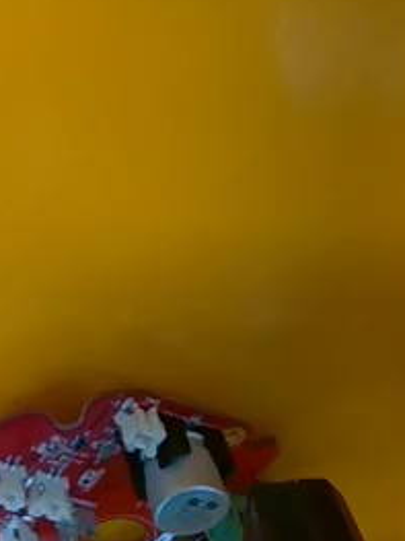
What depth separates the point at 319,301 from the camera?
182 millimetres

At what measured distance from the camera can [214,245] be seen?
170mm

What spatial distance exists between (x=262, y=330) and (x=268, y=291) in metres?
0.010

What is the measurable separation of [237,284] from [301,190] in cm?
2.5

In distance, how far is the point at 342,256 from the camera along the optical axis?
0.577ft

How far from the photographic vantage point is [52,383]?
184mm

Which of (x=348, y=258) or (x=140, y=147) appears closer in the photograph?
(x=140, y=147)

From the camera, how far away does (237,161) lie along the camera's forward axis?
15.9 cm

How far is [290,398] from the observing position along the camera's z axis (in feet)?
0.645

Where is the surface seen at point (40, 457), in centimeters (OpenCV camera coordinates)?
(-3.5, 4.0, 17.9)

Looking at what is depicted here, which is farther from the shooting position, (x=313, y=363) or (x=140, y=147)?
(x=313, y=363)

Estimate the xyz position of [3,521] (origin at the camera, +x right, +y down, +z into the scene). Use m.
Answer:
(-0.045, 0.056, 0.188)

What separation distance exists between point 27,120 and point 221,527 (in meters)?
0.107

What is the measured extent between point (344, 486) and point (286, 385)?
0.038 metres

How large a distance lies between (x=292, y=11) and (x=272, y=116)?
0.068 ft

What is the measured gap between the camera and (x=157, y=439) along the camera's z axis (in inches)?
7.05

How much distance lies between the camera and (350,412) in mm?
202

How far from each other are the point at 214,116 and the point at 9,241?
0.048m

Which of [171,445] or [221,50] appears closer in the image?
[221,50]

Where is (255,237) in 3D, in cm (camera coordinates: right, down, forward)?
(1.1, -0.7, 17.0)

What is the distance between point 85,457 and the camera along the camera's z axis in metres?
0.183
